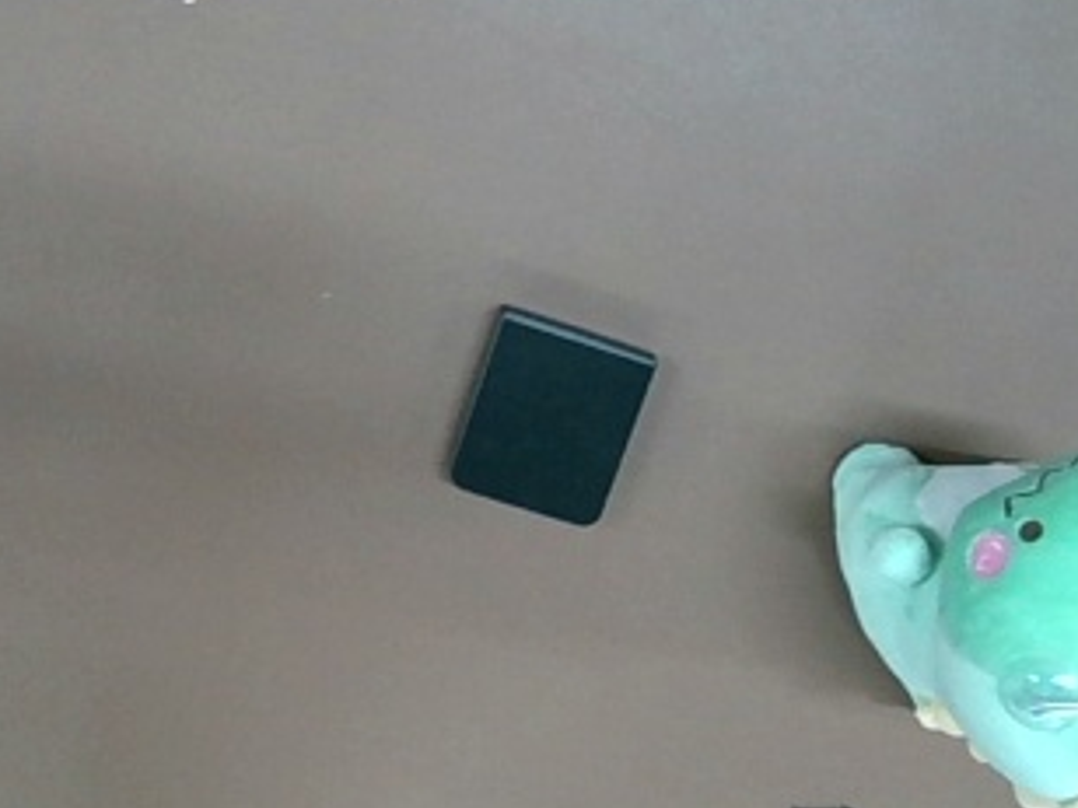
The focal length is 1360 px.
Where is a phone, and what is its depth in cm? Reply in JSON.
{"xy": [551, 417], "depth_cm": 59.8}
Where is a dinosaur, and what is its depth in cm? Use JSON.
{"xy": [1051, 620], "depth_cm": 45.2}
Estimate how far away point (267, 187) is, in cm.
58.8
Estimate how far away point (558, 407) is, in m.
0.598
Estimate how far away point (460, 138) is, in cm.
58.5
